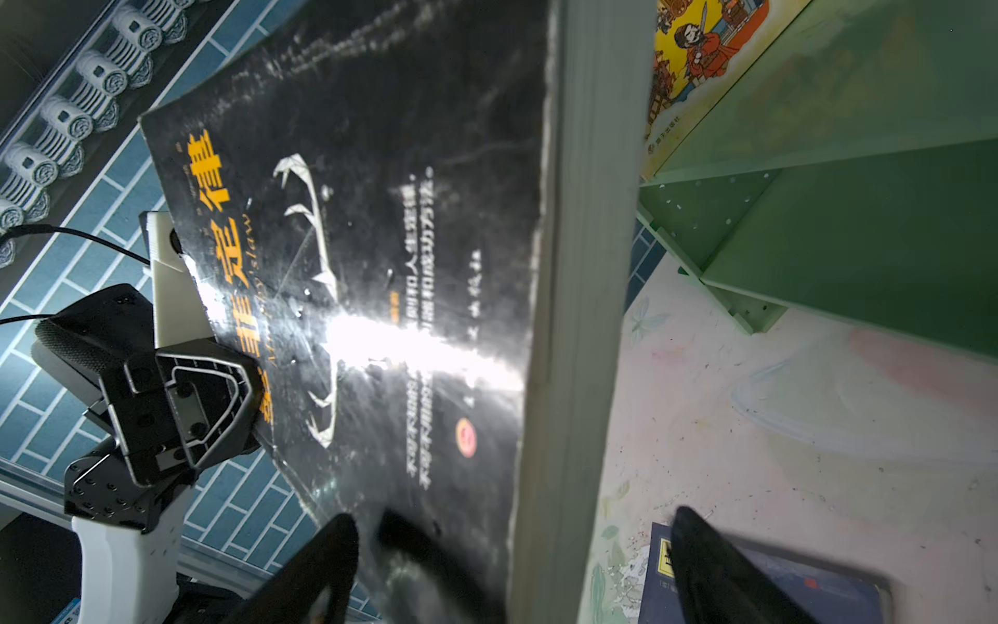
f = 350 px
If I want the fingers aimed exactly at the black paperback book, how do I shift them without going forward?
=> Move 3.6 cm to the left and 8.3 cm up.
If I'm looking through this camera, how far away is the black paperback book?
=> 8.2 cm, roughly.
